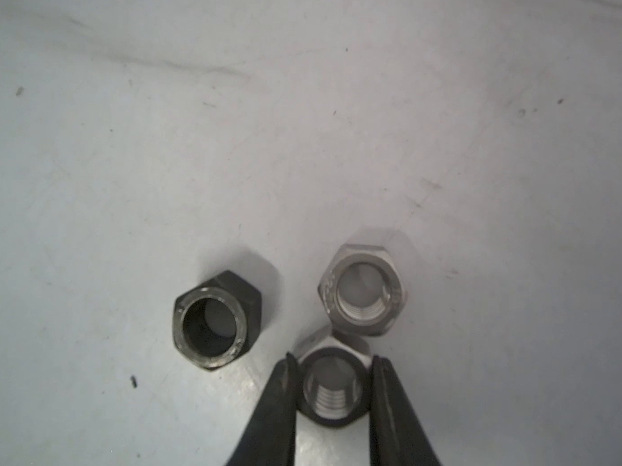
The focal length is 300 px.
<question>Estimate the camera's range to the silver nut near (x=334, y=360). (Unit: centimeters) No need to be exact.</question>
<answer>Close to 9 centimeters.</answer>
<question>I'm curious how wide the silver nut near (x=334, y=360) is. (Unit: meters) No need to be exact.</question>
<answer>I'd put it at 0.02 meters.</answer>
